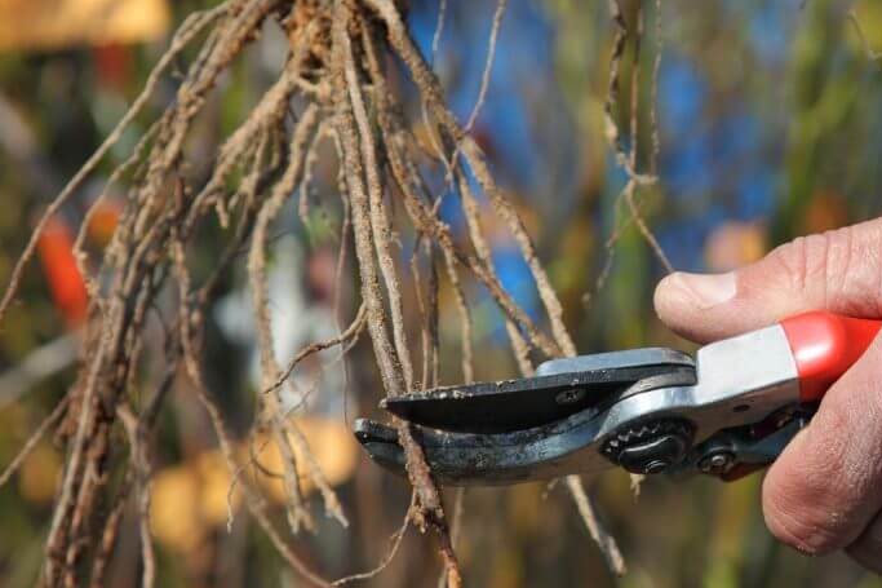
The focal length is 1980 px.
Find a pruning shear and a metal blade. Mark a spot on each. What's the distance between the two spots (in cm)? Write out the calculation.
Pruning shear: at (633, 409), depth: about 49.8 cm
Metal blade: at (535, 392), depth: about 48.3 cm
Gap across the image: about 2.5 cm
Depth gap = 49.8 - 48.3 = 1.5 cm
Distance = sqrt(gap across the image^2 + depth gap^2) = sqrt(2.5^2 + 1.5^2) = 2.9 cm
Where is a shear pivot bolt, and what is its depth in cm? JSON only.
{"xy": [650, 446], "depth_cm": 50.6}
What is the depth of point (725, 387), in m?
0.50
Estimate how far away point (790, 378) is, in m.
0.51
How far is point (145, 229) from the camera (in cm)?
52.5
